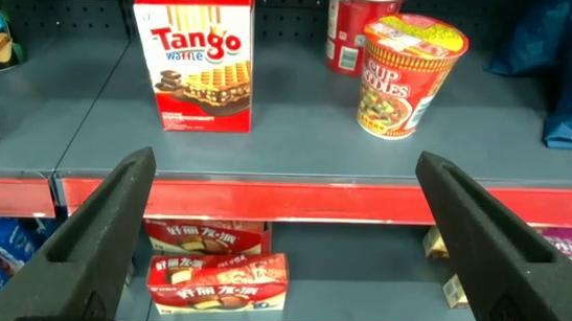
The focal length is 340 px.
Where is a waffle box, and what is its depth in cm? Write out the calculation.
Position in the image: (195, 19)
Edges: (144, 56), (251, 58)
Size in pixels = √((251 − 144)² + (58 − 56)²) = 107 px
Physical size ≈ 9.9 cm
Depth = focal length × physical size / size in pixels = 340 × 9.9 / 107 = 31.5 cm
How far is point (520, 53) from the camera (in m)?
0.463
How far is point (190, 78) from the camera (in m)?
0.334
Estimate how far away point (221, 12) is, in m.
0.293
